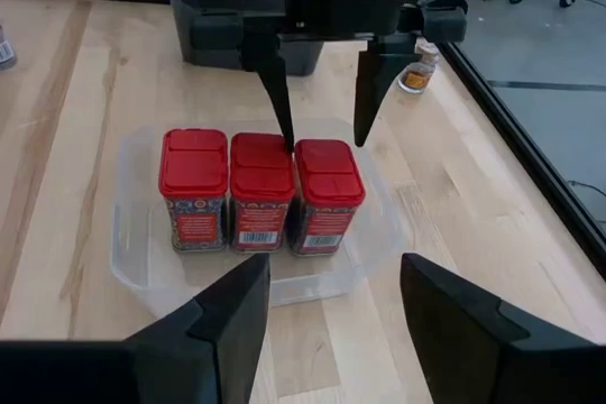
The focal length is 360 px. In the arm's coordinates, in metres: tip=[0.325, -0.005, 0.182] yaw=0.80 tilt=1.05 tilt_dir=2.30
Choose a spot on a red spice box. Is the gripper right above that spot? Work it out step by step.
Red spice box: pixel (194, 155)
Going straight down, the gripper lands at: (284, 399)
Offset right in the image ≈ -0.076 m
Offset up in the image ≈ 0.140 m
Image right, in the arm's axes = (cos(yaw), sin(yaw)) = (cos(0.80), sin(0.80)) = (0.697, 0.717)
Image up, in the arm's axes = (-sin(yaw), cos(yaw)) = (-0.717, 0.697)
Move = offset right × image right + offset up × image up = -0.076 × (0.697, 0.717) + 0.140 × (-0.717, 0.697) = (-0.153, 0.043) m
Target = tip + move = (0.325, -0.005) + (-0.153, 0.043) = (0.172, 0.038) m
Length of the move = √((-0.153)² + 0.043²) = 0.159 m
Lined up (within 0.02 m)? 0.159 ≥ 0.02, so no
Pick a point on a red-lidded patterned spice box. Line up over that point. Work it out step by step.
Red-lidded patterned spice box: pixel (332, 194)
Going straight down, the gripper lands at: (284, 399)
Offset right in the image ≈ 0.026 m
Offset up in the image ≈ 0.116 m
Image right, in the arm's axes = (cos(yaw), sin(yaw)) = (cos(0.80), sin(0.80)) = (0.697, 0.717)
Image up, in the arm's axes = (-sin(yaw), cos(yaw)) = (-0.717, 0.697)
Move = offset right × image right + offset up × image up = 0.026 × (0.697, 0.717) + 0.116 × (-0.717, 0.697) = (-0.065, 0.099) m
Target = tip + move = (0.325, -0.005) + (-0.065, 0.099) = (0.260, 0.094) m
Length of the move = √((-0.065)² + 0.099²) = 0.118 m
Already lined up (within 0.02 m)? 0.118 ≥ 0.02, so no
